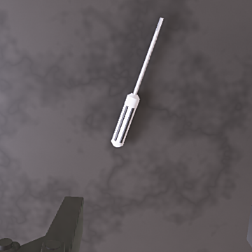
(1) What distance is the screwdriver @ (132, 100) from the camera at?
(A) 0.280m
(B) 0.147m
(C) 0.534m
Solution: (A) 0.280m
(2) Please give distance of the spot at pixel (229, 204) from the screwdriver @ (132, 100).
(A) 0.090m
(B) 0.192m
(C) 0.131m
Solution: (C) 0.131m
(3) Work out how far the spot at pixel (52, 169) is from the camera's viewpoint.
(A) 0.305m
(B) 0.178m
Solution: (A) 0.305m
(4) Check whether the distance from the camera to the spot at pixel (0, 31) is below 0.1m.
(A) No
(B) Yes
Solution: (A) No
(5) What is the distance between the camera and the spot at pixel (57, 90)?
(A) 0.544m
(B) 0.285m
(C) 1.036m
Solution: (B) 0.285m
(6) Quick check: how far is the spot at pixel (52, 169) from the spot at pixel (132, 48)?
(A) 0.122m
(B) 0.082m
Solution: (A) 0.122m
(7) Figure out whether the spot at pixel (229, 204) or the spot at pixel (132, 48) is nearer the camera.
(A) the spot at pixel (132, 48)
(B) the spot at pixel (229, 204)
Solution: (A) the spot at pixel (132, 48)
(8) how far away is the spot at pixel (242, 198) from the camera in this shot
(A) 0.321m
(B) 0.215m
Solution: (A) 0.321m
